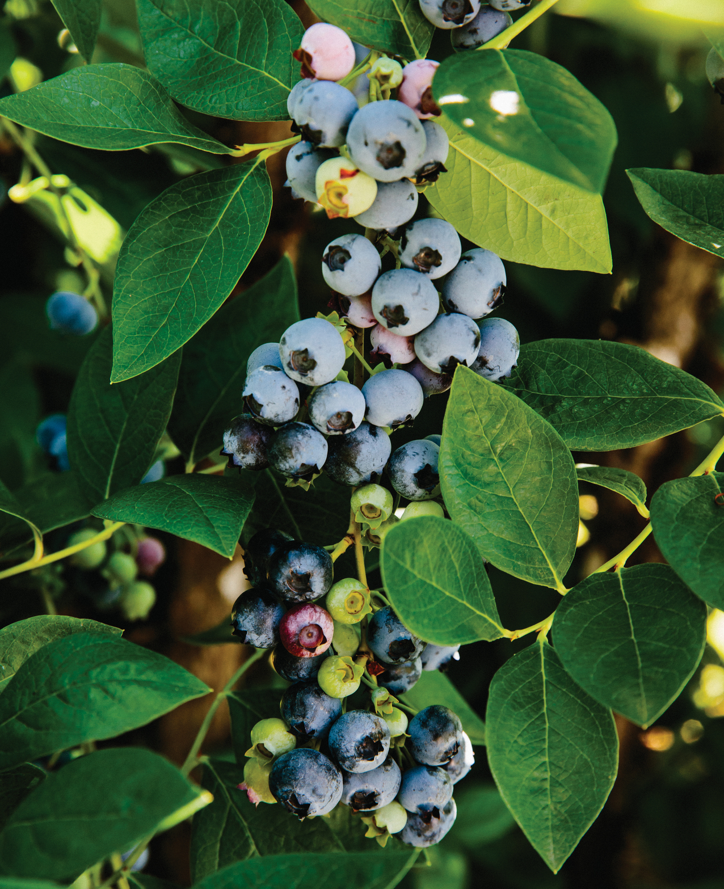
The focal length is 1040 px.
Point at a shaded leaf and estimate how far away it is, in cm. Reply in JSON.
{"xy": [184, 262], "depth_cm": 22.5}
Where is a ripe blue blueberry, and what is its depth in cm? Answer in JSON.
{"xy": [386, 140], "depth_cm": 19.2}
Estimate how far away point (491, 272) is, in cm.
21.6
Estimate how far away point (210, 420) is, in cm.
28.0
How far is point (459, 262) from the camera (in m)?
0.216
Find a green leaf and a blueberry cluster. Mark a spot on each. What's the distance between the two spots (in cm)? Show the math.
Green leaf: pixel (550, 750), depth ~ 20.8 cm
Blueberry cluster: pixel (333, 672), depth ~ 21.6 cm
Offset across the image ~ 4.6 cm
Depth offset = 21.6 - 20.8 = 0.8 cm
Distance = sqrt(offset across the image**2 + depth offset**2) = sqrt(4.6**2 + 0.8**2) = 4.7 cm
